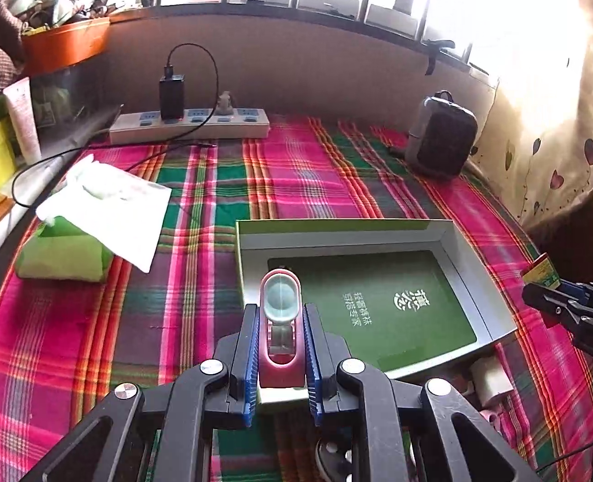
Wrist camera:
Q: What distance separates the spot at pixel (180, 43) from the camera? Answer in a sentence.
A: Seen from the camera, the spot at pixel (180, 43) lies at a depth of 425 mm.
Q: Camera distance of the tissue pack @ (64, 252)? Answer in a sentence.
A: The z-distance from the camera to the tissue pack @ (64, 252) is 163 mm.
Q: At what distance from the camera does the power strip @ (192, 124) appear? Answer in a sentence.
A: In camera coordinates, the power strip @ (192, 124) has a depth of 376 mm.
Q: Which one is closer up, the open green box @ (479, 282) or the white charger @ (491, 380)? Answer in a sentence.
A: Weighing the open green box @ (479, 282) against the white charger @ (491, 380) for camera distance, the nearer is the white charger.
Q: depth of the spot at pixel (273, 286)
Answer in a sentence.
A: The spot at pixel (273, 286) appears at a camera distance of 117 mm.
Q: Is it the case that the spot at pixel (242, 158) is closer to the camera than the spot at pixel (231, 478)?
A: no
Q: Looking at this photo, what's the depth of the spot at pixel (214, 265)? Answer in a sentence.
A: The spot at pixel (214, 265) appears at a camera distance of 235 mm.
